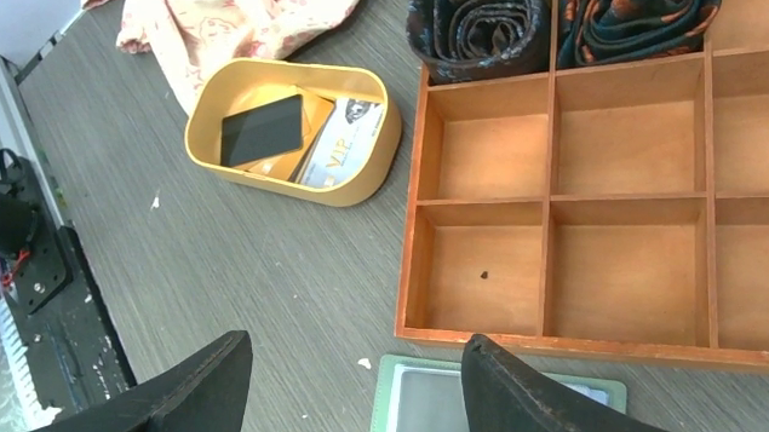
What's smaller in real life, the black credit card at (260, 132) or the yellow oval dish at (250, 78)? the black credit card
Considering the location of the yellow oval dish at (250, 78), what displacement along the camera's left/right, up/down and forward/back would the black credit card at (260, 132) need to reach it? Give it in inches. 0 inches to the left, 2 inches up, 0 inches forward
